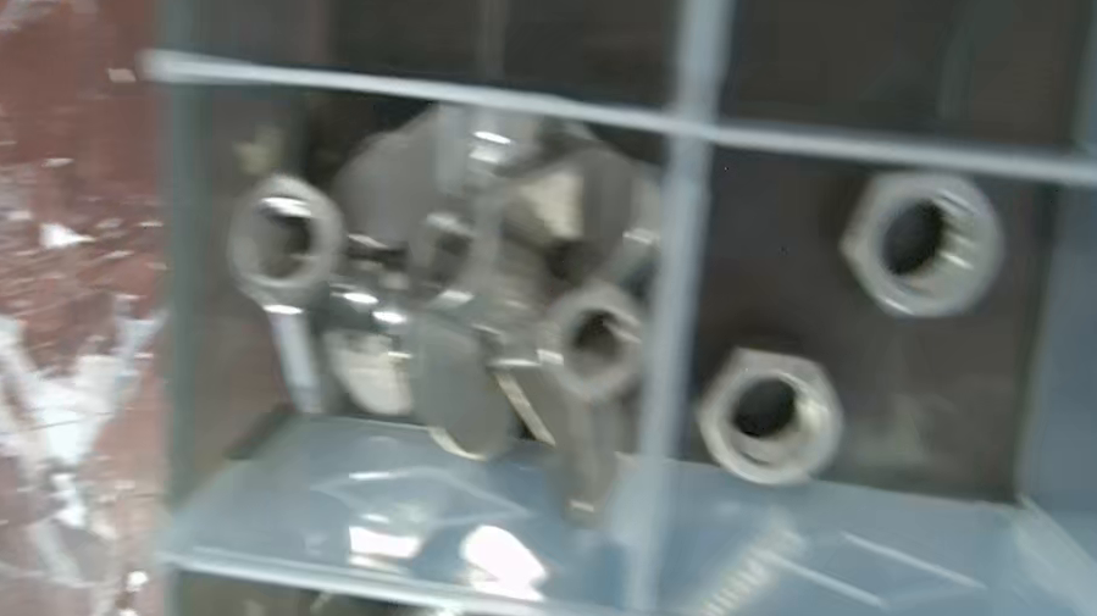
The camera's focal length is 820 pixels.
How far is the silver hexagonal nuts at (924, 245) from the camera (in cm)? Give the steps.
True size ≈ 2.7 cm
Opposite edges: (840, 245), (1003, 245)
Size in pixels = 1003 - 840 = 163 px
Distance = focal length · true size / size in pixels = 820 · 2.7 / 163 = 13.6 cm
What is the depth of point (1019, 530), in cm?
15.0
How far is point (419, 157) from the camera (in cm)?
14.1
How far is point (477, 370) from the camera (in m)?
0.15
